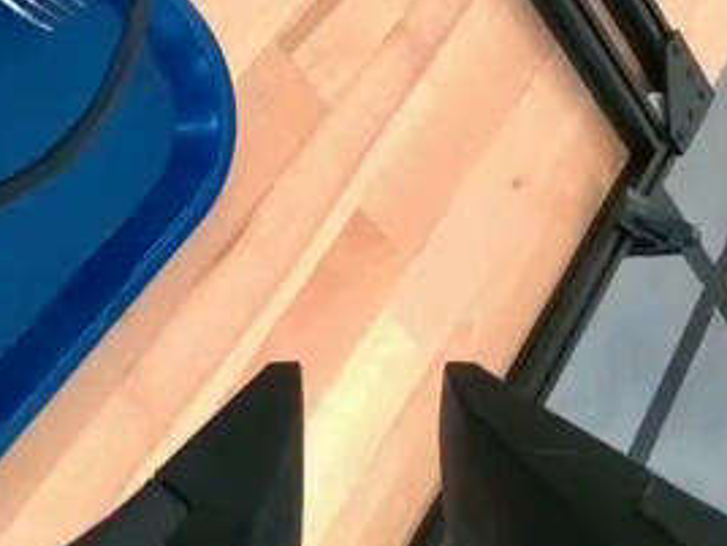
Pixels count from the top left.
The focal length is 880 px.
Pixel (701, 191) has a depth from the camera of 83.7 in.
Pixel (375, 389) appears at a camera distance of 18.7 in.
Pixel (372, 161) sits 18.8 in from the camera.
